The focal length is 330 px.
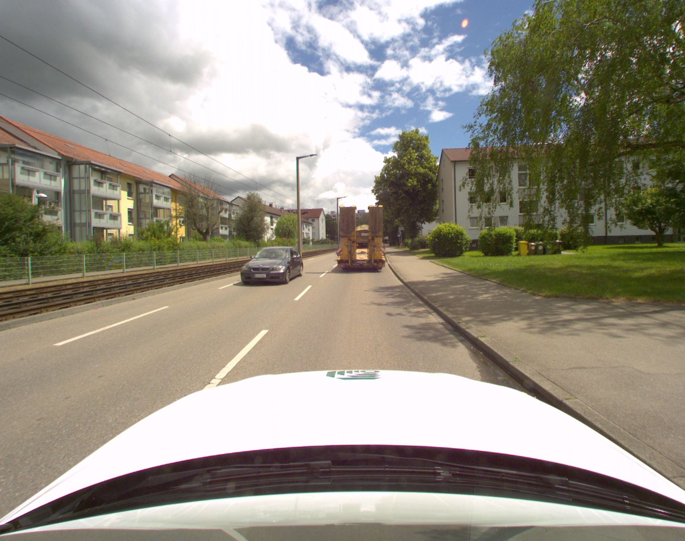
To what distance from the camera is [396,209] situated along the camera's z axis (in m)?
43.4

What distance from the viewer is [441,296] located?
853cm

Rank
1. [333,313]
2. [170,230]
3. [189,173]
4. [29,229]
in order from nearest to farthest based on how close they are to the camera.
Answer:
1. [333,313]
2. [29,229]
3. [170,230]
4. [189,173]

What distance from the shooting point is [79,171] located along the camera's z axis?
26.3 m

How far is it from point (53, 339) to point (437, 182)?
43.8 m

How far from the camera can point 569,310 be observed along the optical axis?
6321 mm

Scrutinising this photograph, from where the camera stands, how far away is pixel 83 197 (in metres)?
26.5

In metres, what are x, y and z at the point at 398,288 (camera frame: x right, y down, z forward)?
(1.88, 0.57, 10.94)

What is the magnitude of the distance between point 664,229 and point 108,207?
47902 mm

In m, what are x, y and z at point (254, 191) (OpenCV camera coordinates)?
(-11.73, -10.44, 43.36)

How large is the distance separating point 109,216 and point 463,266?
2935 centimetres

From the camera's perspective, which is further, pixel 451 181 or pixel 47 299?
pixel 451 181

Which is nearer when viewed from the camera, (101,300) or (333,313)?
(333,313)

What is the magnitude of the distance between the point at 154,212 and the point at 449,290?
3812 centimetres

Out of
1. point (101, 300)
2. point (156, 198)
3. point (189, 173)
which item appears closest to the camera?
point (101, 300)

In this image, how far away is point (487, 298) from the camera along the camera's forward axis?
25.8 ft

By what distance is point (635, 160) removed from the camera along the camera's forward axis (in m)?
11.1

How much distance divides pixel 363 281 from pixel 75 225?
26487 mm

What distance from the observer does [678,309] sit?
604 centimetres

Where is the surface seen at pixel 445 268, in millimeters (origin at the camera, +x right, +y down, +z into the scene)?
(5055, -133, 15881)

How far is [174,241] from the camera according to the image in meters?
27.0

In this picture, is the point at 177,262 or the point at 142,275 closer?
the point at 142,275

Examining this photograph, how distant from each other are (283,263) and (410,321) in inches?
291
